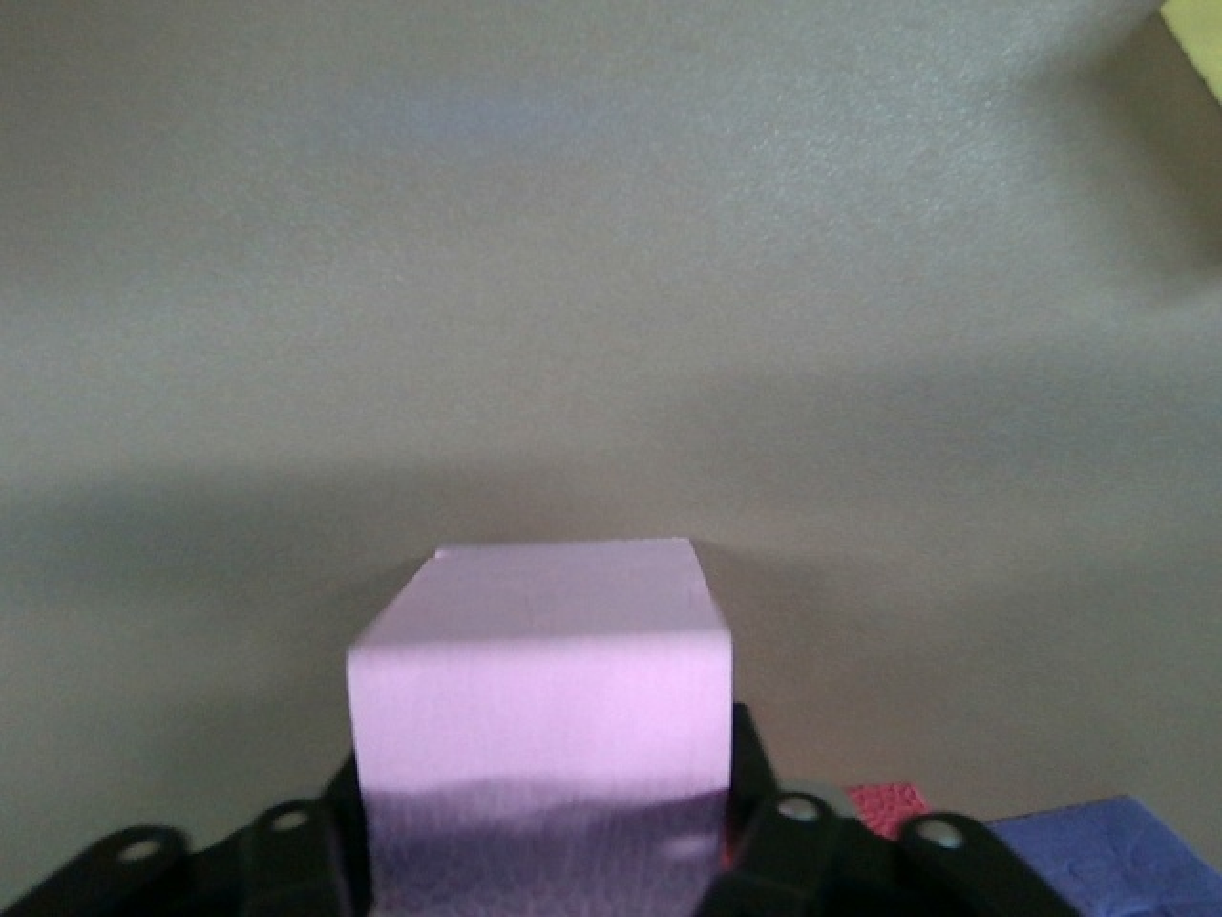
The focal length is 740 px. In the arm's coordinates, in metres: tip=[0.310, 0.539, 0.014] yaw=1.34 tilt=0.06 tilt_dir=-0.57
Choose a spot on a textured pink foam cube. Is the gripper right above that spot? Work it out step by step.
Textured pink foam cube: at (541, 692)
Where the gripper would land: (566, 730)
Error right in the picture ~ 0.000 m
Error up in the picture ~ 0.033 m
Picture right, in the arm's axes = (cos(yaw), sin(yaw)) = (cos(1.34), sin(1.34)) = (0.229, 0.973)
Picture up, in the arm's axes = (-sin(yaw), cos(yaw)) = (-0.973, 0.229)
Move = error right * picture right + error up * picture up = 0.000 * (0.229, 0.973) + 0.033 * (-0.973, 0.229) = (-0.032, 0.008) m
Target = tip + move = (0.310, 0.539) + (-0.032, 0.008) = (0.278, 0.547) m
Distance to move = sqrt((-0.032)**2 + 0.008**2) = 0.033 m
Lined up (within 0.02 m)? 0.033 >= 0.02, so no
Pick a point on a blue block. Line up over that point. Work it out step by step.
Blue block: at (1114, 860)
Where the gripper would land: (566, 730)
Error right in the picture ~ 0.130 m
Error up in the picture ~ -0.039 m
Picture right, in the arm's axes = (cos(yaw), sin(yaw)) = (cos(1.34), sin(1.34)) = (0.229, 0.973)
Picture up, in the arm's axes = (-sin(yaw), cos(yaw)) = (-0.973, 0.229)
Move = error right * picture right + error up * picture up = 0.130 * (0.229, 0.973) + (-0.039) * (-0.973, 0.229) = (0.068, 0.118) m
Target = tip + move = (0.310, 0.539) + (0.068, 0.118) = (0.378, 0.657) m
Distance to move = sqrt(0.068**2 + 0.118**2) = 0.136 m
Lined up already (within 0.02 m)? 0.136 >= 0.02, so no
